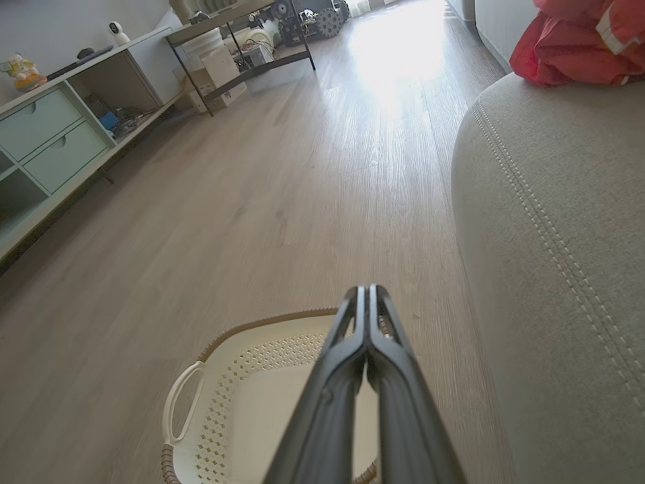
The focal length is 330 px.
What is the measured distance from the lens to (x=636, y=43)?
20.3 cm

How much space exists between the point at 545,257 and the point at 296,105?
1.78 m

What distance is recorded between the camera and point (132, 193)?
67.86 inches

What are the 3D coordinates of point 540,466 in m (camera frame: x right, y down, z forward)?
(0.146, 0.152, 0.207)

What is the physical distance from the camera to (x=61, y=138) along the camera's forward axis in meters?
1.55

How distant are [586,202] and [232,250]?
3.010ft

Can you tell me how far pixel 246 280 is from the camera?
2.897ft

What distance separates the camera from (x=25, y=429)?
81.1cm

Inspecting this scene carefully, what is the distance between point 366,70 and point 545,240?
1.88m

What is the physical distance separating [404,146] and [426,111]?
23.4 centimetres

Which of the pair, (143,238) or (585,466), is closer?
(585,466)

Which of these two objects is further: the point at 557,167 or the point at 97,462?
the point at 97,462

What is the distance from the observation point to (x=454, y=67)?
4.605 ft

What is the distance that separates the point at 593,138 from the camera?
0.23 meters

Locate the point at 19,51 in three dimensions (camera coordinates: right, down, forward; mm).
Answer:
(-1513, -954, 1778)

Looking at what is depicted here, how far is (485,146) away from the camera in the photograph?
0.34m

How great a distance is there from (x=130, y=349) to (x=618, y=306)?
0.97 m

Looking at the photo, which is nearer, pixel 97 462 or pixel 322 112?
pixel 97 462

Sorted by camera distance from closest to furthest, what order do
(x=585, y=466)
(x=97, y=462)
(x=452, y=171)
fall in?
(x=585, y=466), (x=452, y=171), (x=97, y=462)

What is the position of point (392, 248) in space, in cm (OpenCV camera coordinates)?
(16.0, 1.5, 75.5)

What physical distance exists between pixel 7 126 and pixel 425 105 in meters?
1.59

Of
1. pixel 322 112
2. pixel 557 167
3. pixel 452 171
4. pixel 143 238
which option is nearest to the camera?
pixel 557 167

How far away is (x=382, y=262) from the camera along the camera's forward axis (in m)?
0.74
